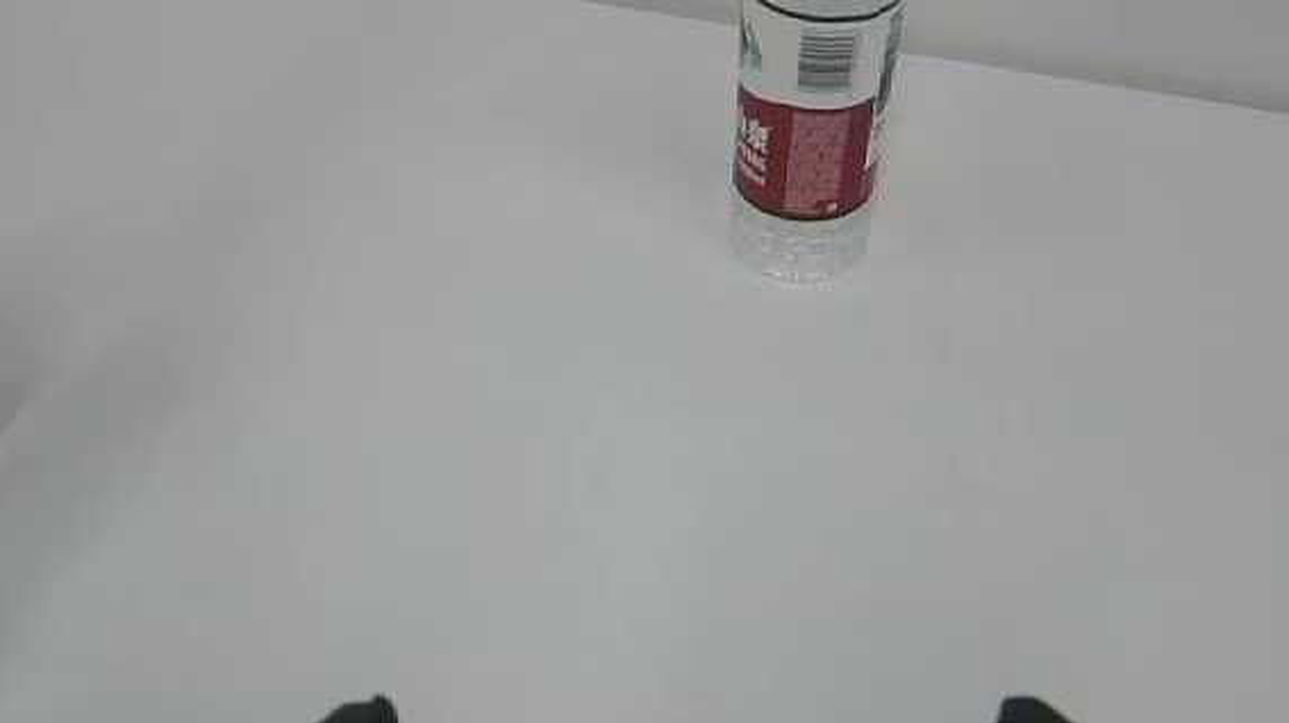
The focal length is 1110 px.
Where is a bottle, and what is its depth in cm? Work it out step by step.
Pixel: (817, 57)
Endpoints: (737, 135), (880, 142)
Span in pixels = sqrt((880 - 737)^2 + (142 - 135)^2) = 143 px
Actual span: about 5.9 cm
Distance from the camera = focal length * actual span / span in pixels = 1110 * 5.9 / 143 = 45.8 cm
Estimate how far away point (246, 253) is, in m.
0.509
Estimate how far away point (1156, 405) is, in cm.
46.4
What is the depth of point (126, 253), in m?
0.508
